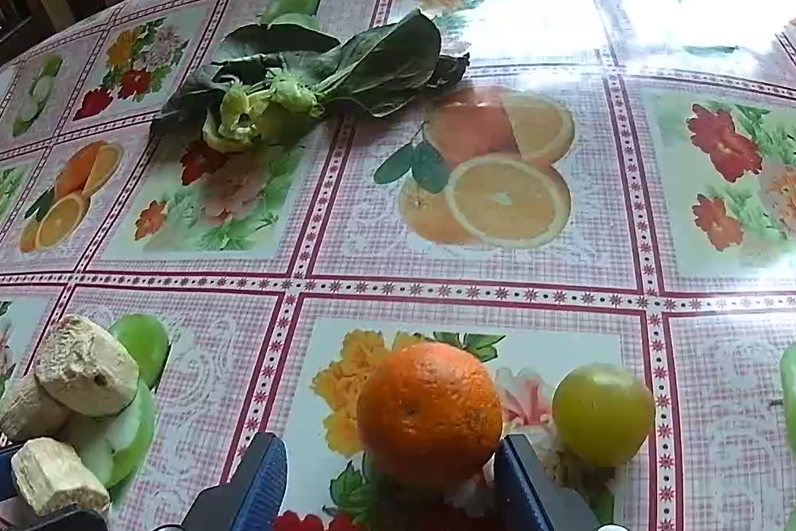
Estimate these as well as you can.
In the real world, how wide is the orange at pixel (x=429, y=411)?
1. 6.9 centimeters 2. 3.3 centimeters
2.
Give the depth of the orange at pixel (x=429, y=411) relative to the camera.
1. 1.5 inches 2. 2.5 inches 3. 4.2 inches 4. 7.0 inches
3.
